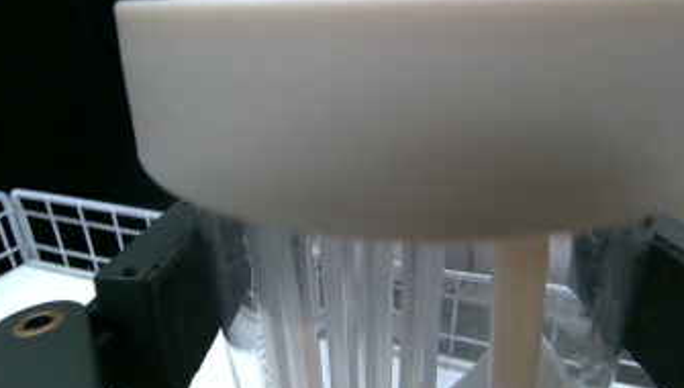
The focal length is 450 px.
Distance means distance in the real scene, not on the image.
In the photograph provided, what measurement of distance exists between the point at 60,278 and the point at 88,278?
0.018 metres

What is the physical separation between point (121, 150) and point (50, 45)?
0.301 metres

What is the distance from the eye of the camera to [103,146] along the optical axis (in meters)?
1.292

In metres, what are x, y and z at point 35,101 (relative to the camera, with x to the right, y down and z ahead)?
(-0.765, -0.234, 1.154)

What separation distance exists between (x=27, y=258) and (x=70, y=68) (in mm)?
1042

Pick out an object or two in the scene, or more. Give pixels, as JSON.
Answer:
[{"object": "clear jar", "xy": [399, 348]}]

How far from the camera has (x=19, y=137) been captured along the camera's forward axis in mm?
1132

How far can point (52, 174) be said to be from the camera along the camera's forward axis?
4.002 ft

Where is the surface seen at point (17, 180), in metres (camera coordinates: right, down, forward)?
(-0.801, -0.034, 1.146)

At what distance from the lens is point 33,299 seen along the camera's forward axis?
28.1 centimetres

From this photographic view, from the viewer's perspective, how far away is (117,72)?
46.01 inches

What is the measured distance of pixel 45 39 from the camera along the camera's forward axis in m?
1.148

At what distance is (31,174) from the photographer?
1.172 meters

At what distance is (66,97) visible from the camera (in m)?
1.208
